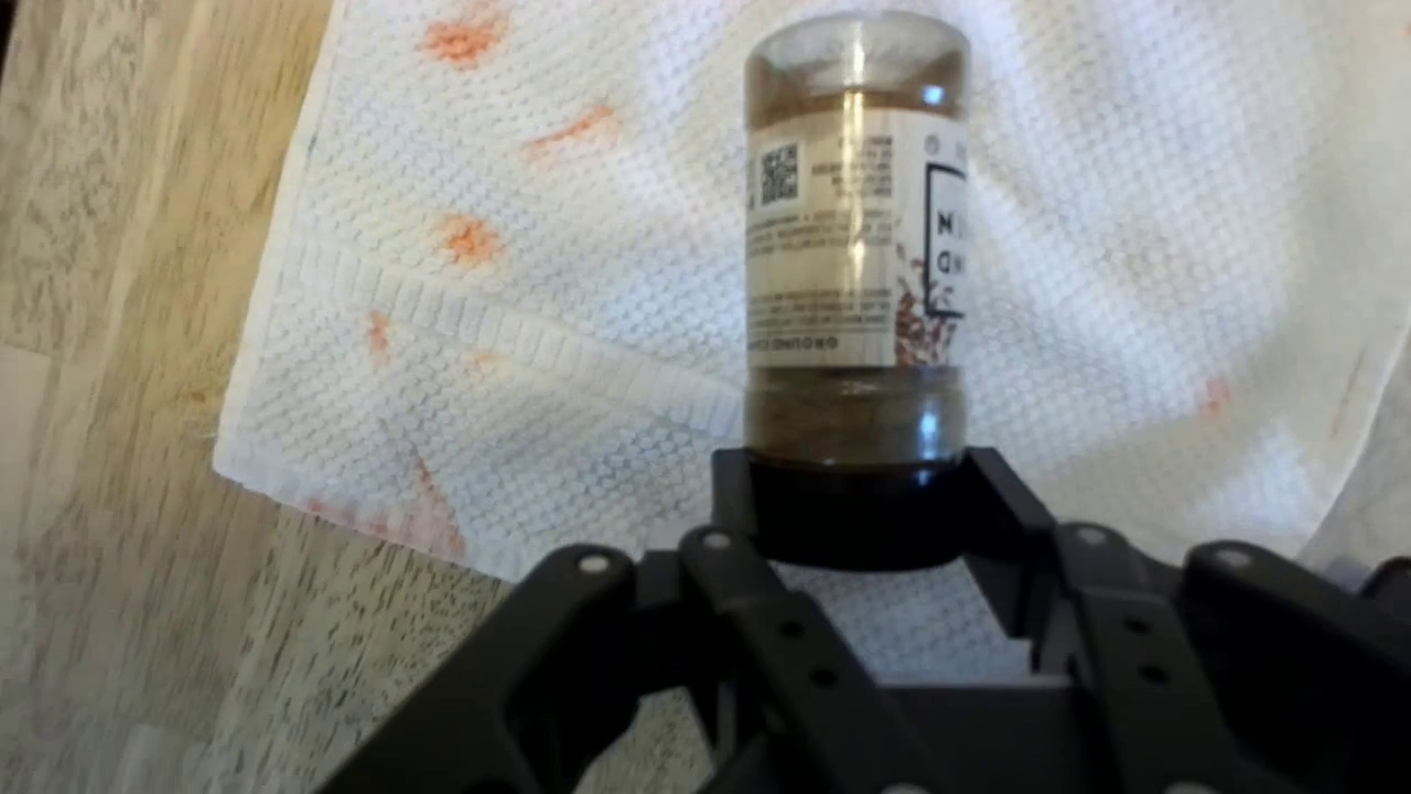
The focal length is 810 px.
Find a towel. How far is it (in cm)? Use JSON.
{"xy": [482, 398], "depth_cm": 22.4}
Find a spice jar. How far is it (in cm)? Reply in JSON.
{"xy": [854, 78], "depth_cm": 15.3}
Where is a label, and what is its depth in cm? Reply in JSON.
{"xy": [854, 249], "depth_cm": 15.4}
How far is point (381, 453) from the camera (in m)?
0.226
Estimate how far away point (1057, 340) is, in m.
0.219
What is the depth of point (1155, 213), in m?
0.216
